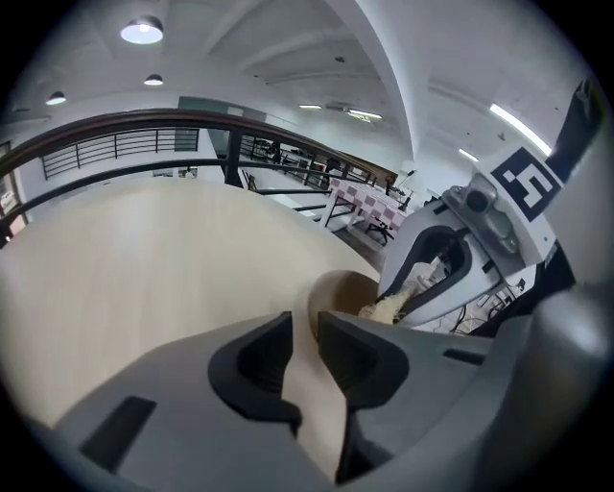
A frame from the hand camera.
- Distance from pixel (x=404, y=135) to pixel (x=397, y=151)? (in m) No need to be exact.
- 2.76 meters
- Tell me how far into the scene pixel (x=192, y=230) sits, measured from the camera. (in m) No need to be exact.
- 0.21 meters
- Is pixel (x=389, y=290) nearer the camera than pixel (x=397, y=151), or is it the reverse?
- pixel (x=389, y=290)
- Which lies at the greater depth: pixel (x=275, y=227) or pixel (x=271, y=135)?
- pixel (x=271, y=135)
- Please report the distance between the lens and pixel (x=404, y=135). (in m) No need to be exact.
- 2.49 meters
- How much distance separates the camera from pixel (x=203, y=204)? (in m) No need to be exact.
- 0.28 meters
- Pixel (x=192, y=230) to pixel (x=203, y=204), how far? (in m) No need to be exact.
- 0.10 meters
